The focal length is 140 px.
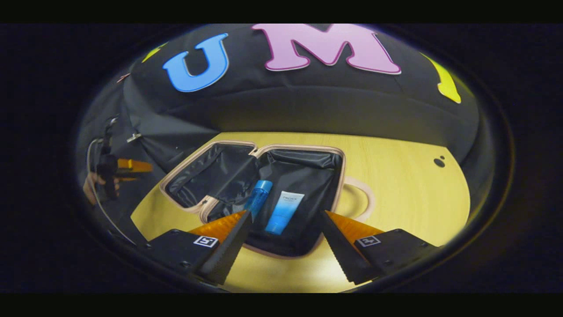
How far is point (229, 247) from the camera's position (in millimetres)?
78

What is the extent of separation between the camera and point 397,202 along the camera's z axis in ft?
0.768

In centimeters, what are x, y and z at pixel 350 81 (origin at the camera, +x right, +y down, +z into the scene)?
(18.3, -24.4, 28.8)

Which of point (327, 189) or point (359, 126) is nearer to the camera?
point (327, 189)

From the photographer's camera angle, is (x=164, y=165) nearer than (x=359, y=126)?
No

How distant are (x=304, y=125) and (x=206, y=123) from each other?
0.431m

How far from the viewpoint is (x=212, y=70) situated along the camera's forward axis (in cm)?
32.0

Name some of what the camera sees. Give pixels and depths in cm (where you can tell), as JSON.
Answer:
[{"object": "open suitcase", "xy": [264, 176], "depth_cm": 37.5}, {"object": "desk", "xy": [409, 184]}]

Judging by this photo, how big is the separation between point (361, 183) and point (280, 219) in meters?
0.181

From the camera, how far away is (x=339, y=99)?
34.7 cm

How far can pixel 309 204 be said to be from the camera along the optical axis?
28.2 centimetres

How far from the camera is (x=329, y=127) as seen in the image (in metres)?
0.457

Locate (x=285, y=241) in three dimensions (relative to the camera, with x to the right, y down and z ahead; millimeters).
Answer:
(6, 170, 226)

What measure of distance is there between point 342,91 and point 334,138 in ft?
0.641

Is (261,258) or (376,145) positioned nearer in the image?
(261,258)

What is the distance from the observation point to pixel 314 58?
0.852ft

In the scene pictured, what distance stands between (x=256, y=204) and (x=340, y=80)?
0.416 metres

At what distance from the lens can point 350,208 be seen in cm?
26.4
